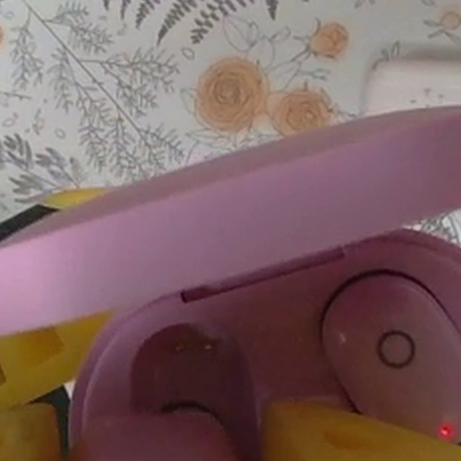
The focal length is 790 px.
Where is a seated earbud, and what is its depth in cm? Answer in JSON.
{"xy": [403, 365], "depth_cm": 8.9}
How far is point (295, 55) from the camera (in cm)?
39.8
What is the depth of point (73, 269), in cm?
6.7
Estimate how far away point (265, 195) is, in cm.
6.3
